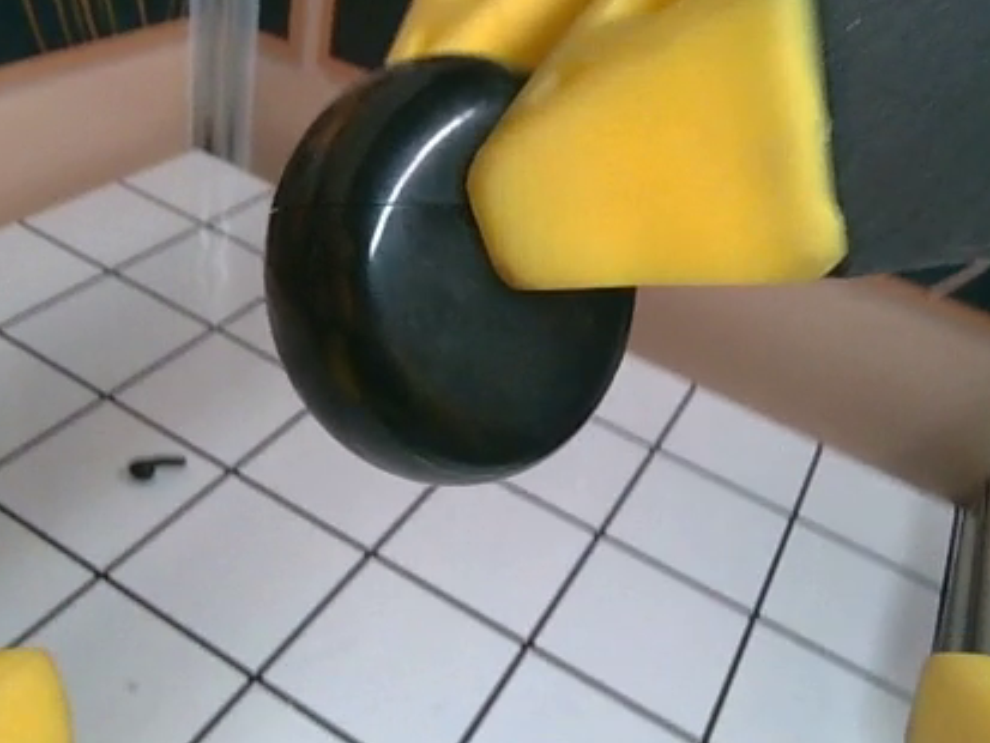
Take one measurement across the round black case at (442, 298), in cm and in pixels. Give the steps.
Real span ≈ 4.6 cm
Edge pixels: (340, 97), (528, 467)
Span in the image = √((528 - 340)² + (467 - 97)²) = 415 px
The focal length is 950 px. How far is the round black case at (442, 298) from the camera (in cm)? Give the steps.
Distance from the camera = focal length × real span / span in the image = 950 × 4.6 / 415 = 10.5 cm
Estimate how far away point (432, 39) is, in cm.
12.2
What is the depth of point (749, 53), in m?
0.090
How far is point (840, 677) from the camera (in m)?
0.522
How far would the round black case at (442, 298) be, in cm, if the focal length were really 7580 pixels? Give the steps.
Distance from the camera = focal length × real span / span in the image = 7580 × 4.6 / 415 = 84.0 cm
